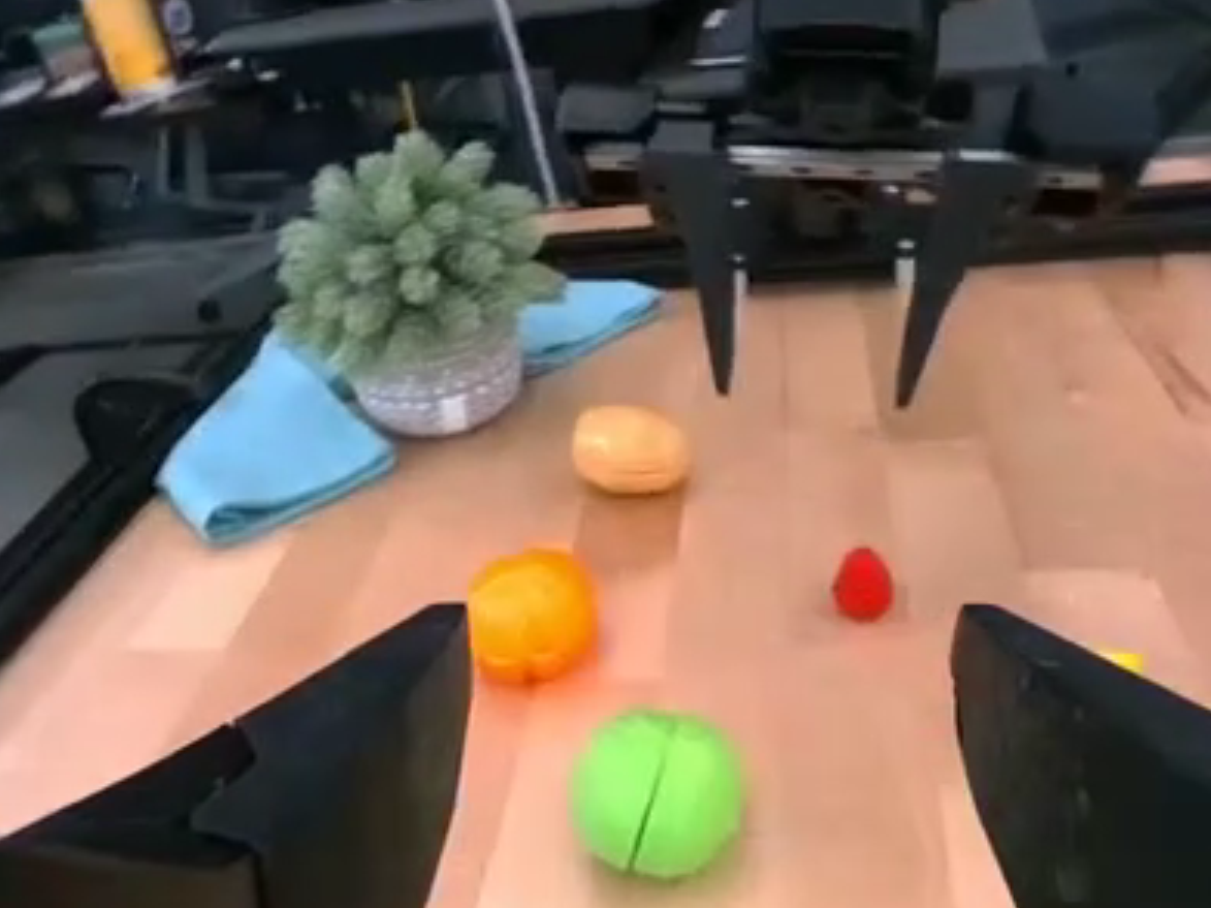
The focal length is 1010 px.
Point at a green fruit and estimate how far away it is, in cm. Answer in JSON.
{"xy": [655, 788], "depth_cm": 28.3}
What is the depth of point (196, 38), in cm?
208.1
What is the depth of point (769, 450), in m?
0.49
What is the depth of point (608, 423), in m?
0.47
